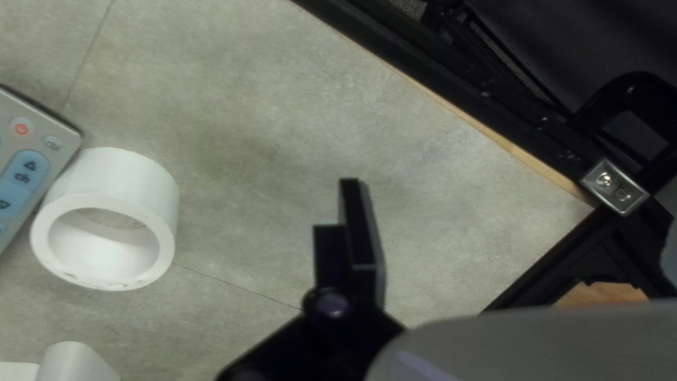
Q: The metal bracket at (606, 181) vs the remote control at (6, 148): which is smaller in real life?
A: metal bracket
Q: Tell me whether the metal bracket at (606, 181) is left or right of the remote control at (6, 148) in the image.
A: right
